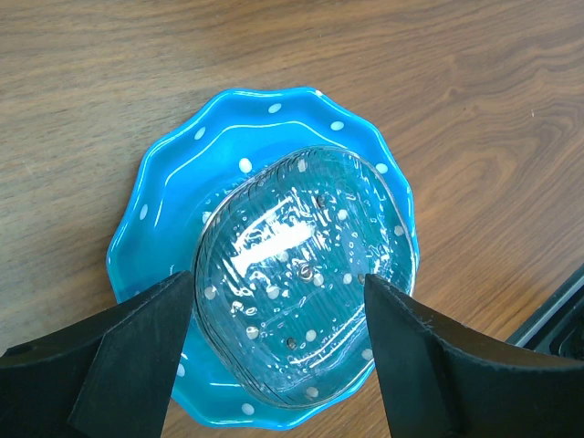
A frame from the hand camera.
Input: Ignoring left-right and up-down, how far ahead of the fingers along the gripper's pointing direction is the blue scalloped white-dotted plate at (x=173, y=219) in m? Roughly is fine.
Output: 0.04 meters
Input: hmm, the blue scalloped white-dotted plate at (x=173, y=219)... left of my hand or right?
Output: left
